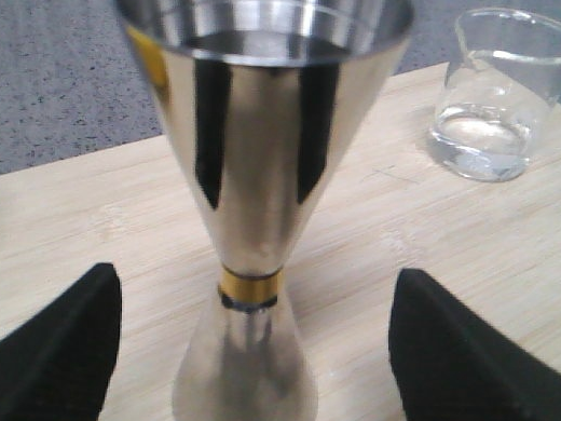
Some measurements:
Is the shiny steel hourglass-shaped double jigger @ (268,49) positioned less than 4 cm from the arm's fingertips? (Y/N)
N

